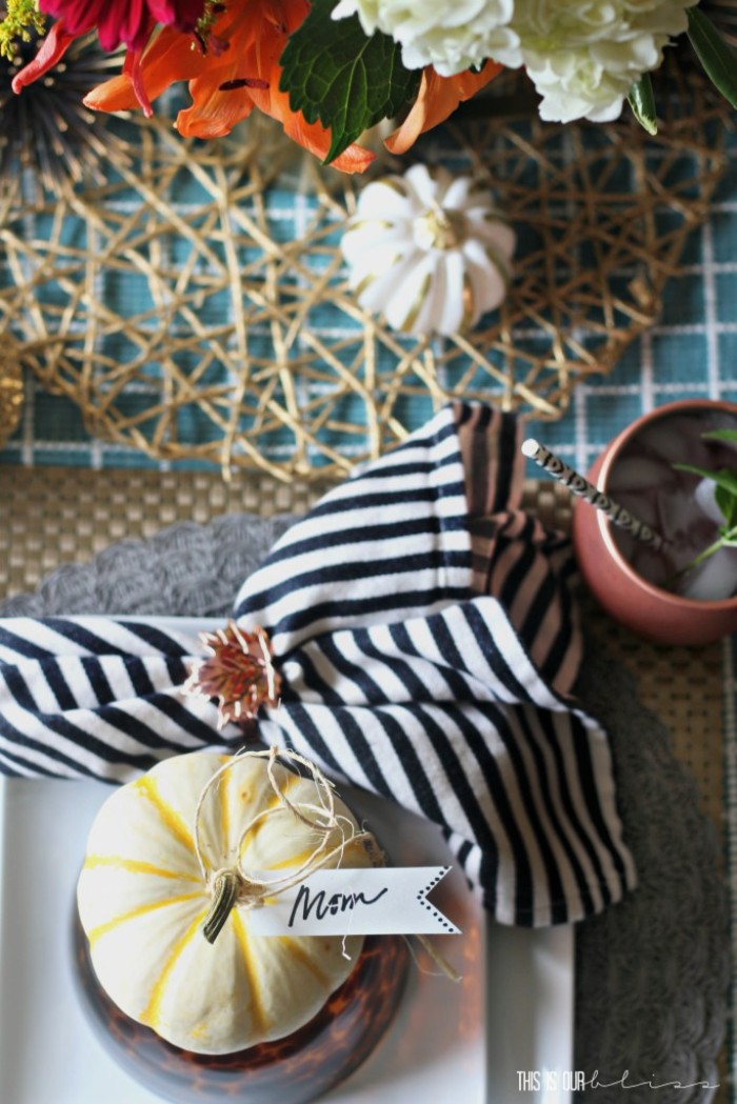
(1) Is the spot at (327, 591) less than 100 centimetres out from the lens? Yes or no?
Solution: Yes.
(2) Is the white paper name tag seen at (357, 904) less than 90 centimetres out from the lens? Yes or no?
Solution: Yes.
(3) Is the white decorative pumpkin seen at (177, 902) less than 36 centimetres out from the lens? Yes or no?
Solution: No.
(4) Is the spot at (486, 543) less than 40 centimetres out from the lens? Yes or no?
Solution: No.
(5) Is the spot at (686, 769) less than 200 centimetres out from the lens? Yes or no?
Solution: Yes.
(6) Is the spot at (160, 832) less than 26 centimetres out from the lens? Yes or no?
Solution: No.
